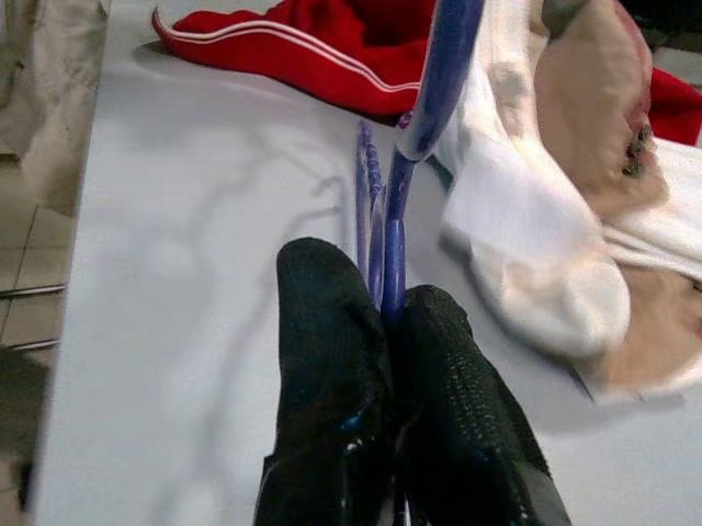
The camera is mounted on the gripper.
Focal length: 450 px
**Which one's nearer, the surface at x=580, y=95 or the surface at x=331, y=22?**
The surface at x=580, y=95

**How far is the surface at x=581, y=286 from the surface at x=104, y=69?**
About 323mm

**Depth to the surface at x=649, y=201, please.**
About 229mm

**The surface at x=581, y=286 and the surface at x=104, y=69: how much farther off is the second one?**
About 96mm

**What is the depth value of the surface at x=294, y=190?**
About 263mm

**What's the distance from my viewpoint to the surface at x=187, y=201?**
About 235mm

